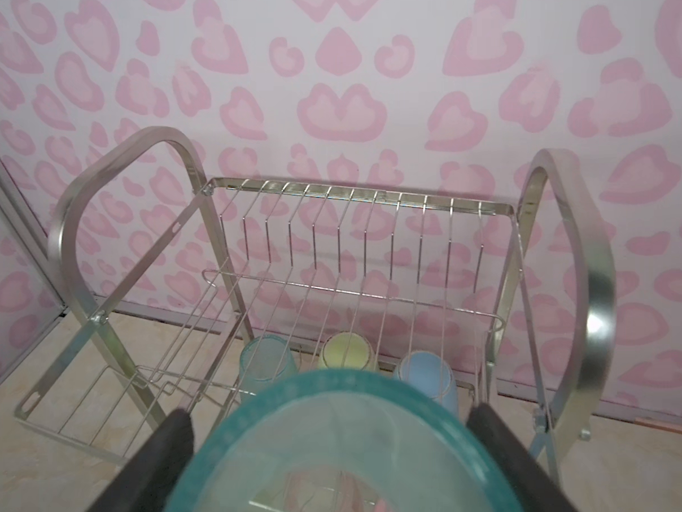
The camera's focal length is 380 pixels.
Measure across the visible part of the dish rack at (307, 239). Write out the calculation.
Actual span ≈ 32.2 cm
Edge pixels: (62, 291), (614, 323)
Span in pixels = √((614 - 62)² + (323 - 291)²) = 553 px
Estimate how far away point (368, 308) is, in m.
0.582
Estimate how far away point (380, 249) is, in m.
0.513
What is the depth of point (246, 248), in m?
0.544
